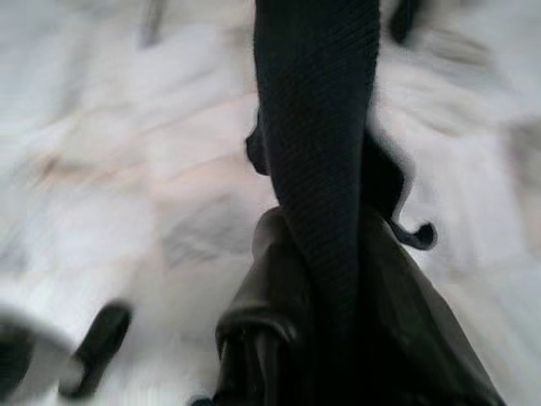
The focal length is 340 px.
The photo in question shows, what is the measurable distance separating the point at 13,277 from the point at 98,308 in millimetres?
193

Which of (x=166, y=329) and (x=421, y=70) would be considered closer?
(x=166, y=329)

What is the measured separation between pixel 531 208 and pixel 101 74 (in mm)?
1103

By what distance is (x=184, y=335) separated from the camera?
0.659 metres

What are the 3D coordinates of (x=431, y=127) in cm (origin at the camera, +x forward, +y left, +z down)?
(83.0, -39.6, -17.7)

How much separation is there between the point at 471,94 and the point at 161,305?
889 millimetres

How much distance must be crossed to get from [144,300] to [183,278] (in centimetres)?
8.8

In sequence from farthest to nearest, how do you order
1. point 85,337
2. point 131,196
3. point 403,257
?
point 131,196 > point 85,337 > point 403,257

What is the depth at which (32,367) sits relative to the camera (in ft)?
1.342

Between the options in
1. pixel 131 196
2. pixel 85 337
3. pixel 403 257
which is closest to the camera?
pixel 403 257

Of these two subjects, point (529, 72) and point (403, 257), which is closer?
point (403, 257)

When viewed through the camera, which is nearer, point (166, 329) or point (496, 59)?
point (166, 329)

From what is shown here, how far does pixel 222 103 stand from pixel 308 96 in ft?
2.719

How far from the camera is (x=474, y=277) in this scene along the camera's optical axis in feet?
2.332

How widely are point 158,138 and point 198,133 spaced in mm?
96

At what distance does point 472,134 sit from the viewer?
2.713ft

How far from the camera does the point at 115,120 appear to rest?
834mm

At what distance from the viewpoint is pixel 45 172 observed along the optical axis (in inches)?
31.26

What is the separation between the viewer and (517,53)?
88.8 cm

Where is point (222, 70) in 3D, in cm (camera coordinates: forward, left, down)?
(87.5, 12.3, -33.3)

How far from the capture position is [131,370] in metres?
0.636

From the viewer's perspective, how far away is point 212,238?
725 mm

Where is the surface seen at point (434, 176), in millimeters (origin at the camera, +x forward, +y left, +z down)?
(797, -386, -54)
